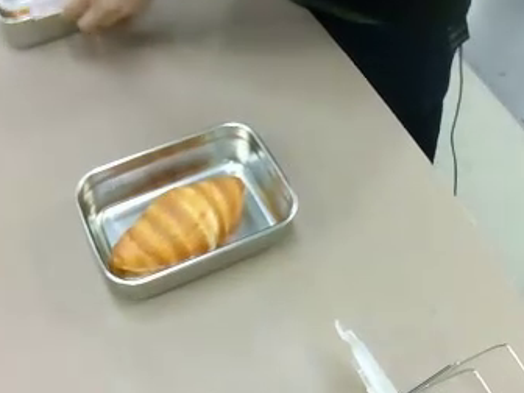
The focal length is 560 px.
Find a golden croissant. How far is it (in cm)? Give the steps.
Location: (192, 219)
Opposite edges: (112, 250), (242, 201)
Apparent size = sqrt((242 - 112)^2 + (250 - 201)^2) = 139 px
Actual size ≈ 13.1 cm
Depth = focal length * actual size / apparent size = 560 * 13.1 / 139 = 52.8 cm
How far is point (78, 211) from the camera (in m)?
0.557
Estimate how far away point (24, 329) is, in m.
0.497
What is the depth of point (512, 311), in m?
0.519
